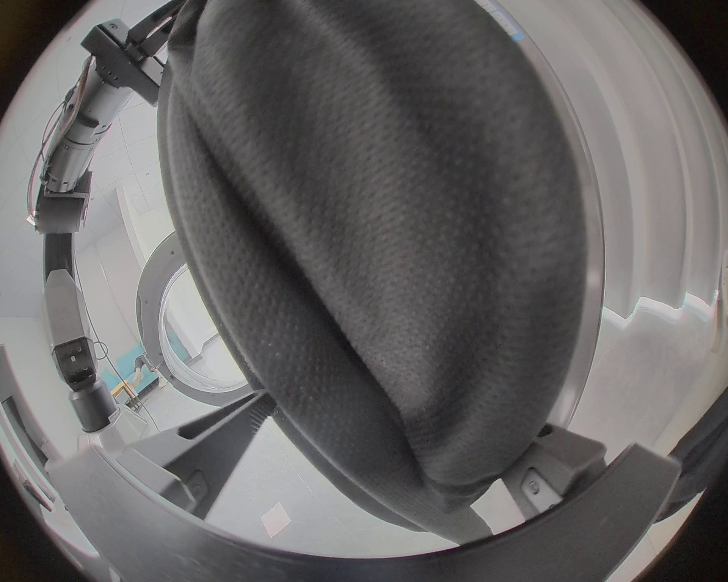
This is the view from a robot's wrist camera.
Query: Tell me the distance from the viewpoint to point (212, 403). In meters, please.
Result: It's 0.360 m away.
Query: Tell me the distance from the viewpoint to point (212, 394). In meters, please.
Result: It's 0.361 m away.
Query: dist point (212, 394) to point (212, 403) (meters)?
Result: About 0.028 m.
